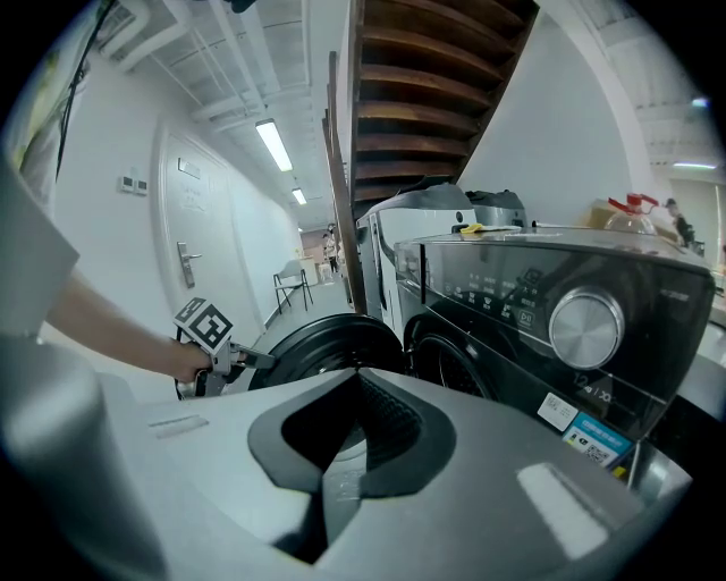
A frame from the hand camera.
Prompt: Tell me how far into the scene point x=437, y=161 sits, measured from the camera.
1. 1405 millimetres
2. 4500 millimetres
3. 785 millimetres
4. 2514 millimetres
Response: 1. 1405 millimetres

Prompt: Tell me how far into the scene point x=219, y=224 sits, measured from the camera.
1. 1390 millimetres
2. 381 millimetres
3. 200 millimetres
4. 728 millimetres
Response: 1. 1390 millimetres

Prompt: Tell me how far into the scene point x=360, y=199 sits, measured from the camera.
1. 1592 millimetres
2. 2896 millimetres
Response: 1. 1592 millimetres

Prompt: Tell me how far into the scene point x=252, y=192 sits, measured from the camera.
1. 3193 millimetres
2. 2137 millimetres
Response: 2. 2137 millimetres

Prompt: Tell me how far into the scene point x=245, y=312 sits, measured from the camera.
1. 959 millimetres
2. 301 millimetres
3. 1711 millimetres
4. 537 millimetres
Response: 3. 1711 millimetres

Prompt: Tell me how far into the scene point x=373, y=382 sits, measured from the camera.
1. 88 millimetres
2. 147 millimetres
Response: 1. 88 millimetres

